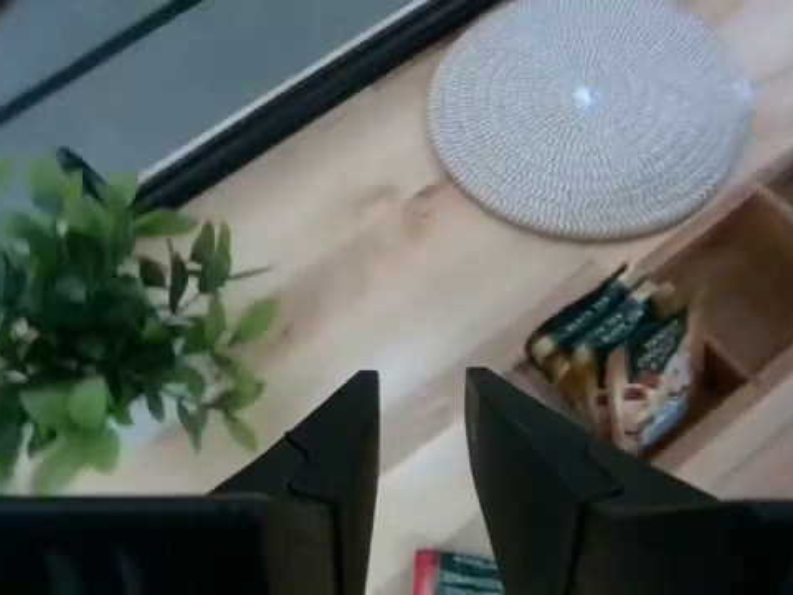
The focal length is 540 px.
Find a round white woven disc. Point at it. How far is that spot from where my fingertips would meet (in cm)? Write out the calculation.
Where the fingertips would meet: at (426, 396), depth ≈ 11.0 cm
Round white woven disc: at (592, 96), depth ≈ 34.2 cm
Ahead = object depth − fingertip depth = 34.2 − 11.0 = 23.2 cm
Right of the fingertips ≈ 12.8 cm
Down from the fingertips ≈ -15.1 cm
Total distance = √(ahead² + right² + down²) = √(23.2² + 12.8² + (-15.1)²) = 30.5 cm
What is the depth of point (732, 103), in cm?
32.4
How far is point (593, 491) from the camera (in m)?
0.06
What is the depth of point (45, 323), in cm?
20.6
